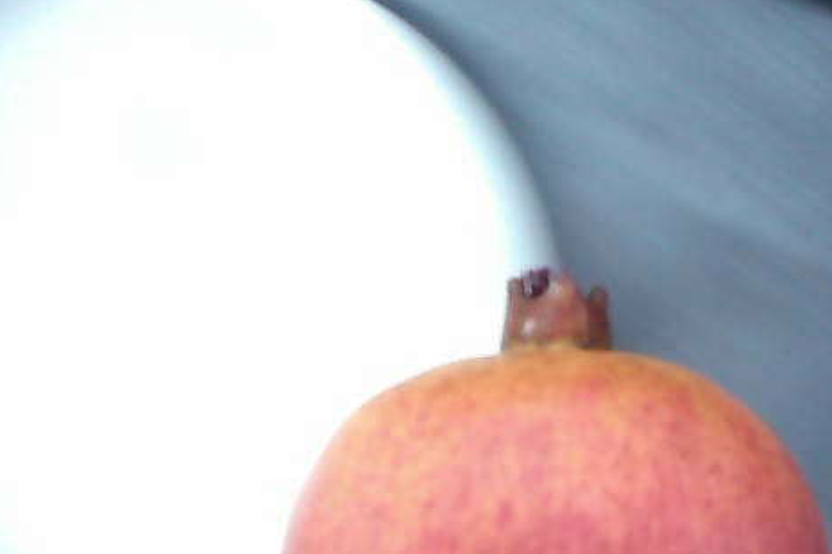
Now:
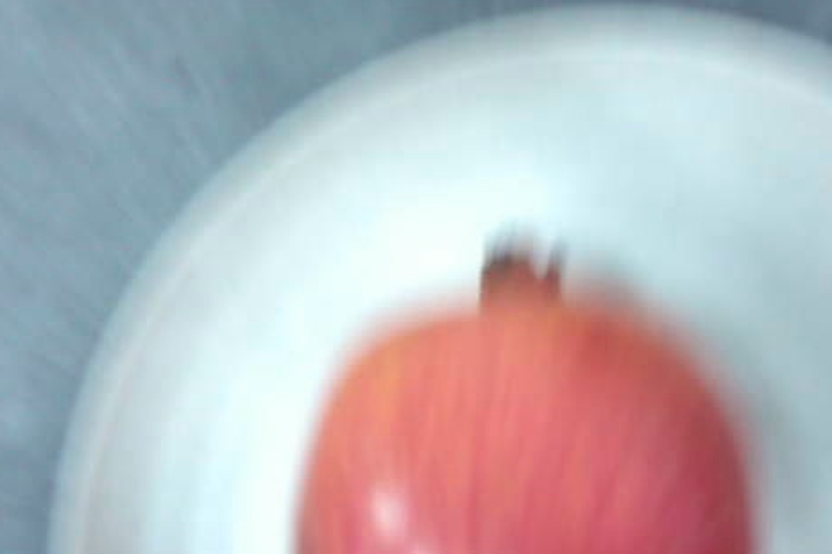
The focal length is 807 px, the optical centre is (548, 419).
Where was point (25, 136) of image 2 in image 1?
out of view
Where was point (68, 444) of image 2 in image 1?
out of view
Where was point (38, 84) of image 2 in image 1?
out of view
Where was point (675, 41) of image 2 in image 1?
out of view
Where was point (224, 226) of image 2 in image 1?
out of view
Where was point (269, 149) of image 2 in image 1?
out of view
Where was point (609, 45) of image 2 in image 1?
out of view
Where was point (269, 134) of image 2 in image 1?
out of view
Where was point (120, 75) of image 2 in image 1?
out of view
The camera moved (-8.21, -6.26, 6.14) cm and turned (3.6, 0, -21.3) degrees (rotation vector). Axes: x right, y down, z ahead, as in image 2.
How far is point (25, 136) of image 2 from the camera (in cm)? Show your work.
Match in image 1: out of view, so can't triangulate
Depth ≈ 21.5 cm
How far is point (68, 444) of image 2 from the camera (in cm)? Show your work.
Match in image 1: out of view, so can't triangulate
Depth ≈ 19.6 cm
